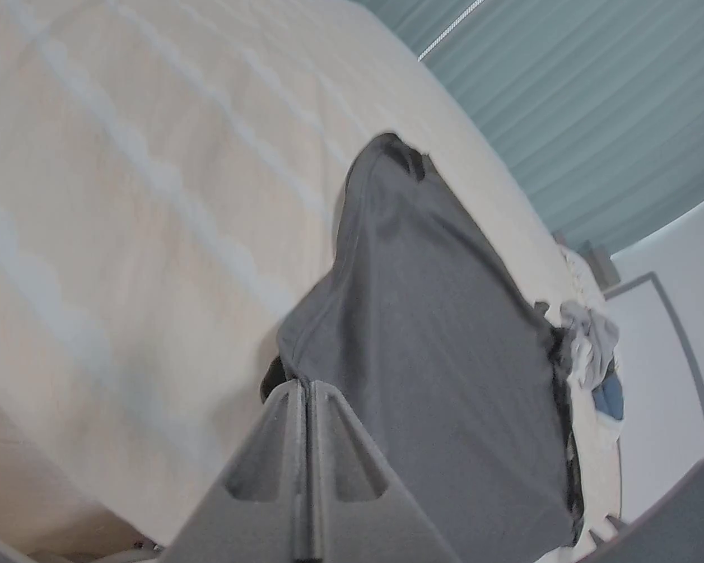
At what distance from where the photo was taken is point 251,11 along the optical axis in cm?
23.3

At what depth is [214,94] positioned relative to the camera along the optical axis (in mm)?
156

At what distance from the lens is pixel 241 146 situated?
160 mm

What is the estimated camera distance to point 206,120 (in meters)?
0.146

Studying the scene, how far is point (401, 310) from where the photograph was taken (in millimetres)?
209

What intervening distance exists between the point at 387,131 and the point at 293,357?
27.3 cm

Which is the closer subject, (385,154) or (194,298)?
(194,298)

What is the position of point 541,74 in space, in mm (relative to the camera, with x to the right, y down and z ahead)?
(996, -971, 1109)

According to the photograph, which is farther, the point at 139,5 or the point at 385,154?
the point at 385,154

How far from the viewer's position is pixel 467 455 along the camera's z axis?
206 millimetres

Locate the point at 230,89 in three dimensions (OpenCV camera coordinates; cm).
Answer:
(-8.5, -13.7, 16.8)

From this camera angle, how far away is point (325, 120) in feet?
0.772

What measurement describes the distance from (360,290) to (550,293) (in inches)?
27.52

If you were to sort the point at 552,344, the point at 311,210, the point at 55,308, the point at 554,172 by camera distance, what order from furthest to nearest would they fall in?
the point at 554,172 → the point at 552,344 → the point at 311,210 → the point at 55,308

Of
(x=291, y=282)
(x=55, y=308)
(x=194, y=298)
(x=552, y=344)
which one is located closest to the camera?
(x=55, y=308)

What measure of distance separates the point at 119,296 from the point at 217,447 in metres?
0.073

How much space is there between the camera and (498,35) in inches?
41.21

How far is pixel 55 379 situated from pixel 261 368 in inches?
3.36

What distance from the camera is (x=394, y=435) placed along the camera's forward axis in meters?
0.164

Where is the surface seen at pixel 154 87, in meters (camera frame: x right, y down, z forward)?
(-0.117, -0.115, 0.124)

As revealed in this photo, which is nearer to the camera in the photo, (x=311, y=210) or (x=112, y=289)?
(x=112, y=289)

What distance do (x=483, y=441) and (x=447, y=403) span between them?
0.210 feet

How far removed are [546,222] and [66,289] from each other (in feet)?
6.803
